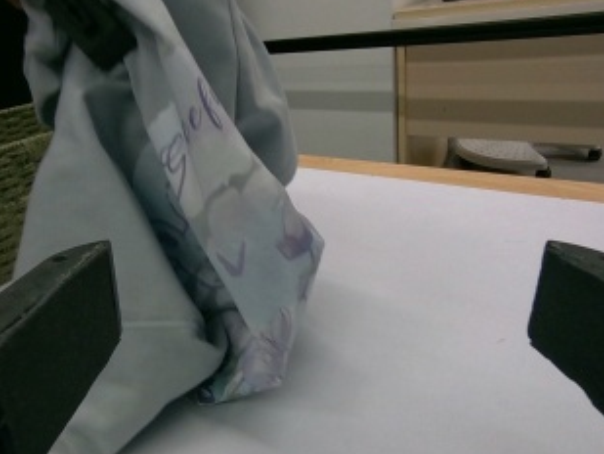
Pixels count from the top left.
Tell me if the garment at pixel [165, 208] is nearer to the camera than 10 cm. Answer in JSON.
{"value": false}
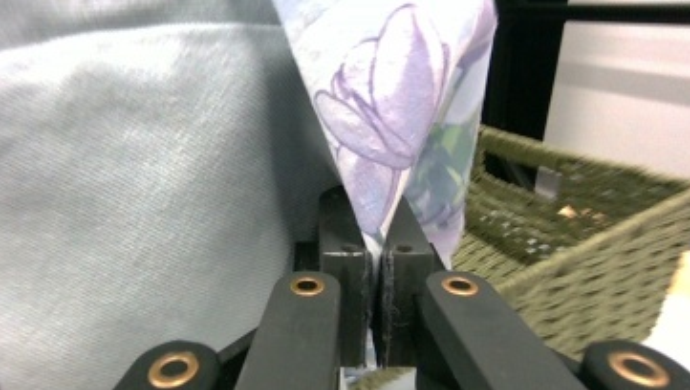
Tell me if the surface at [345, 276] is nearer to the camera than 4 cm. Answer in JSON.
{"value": false}
